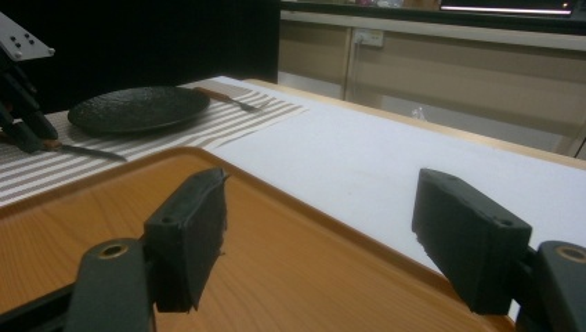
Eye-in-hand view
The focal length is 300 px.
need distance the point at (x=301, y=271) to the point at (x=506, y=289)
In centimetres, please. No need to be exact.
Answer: 17 cm
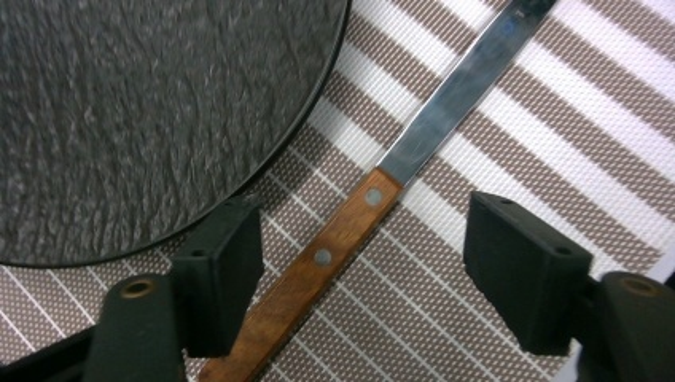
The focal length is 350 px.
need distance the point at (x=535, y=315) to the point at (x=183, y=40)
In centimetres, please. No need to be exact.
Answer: 15 cm
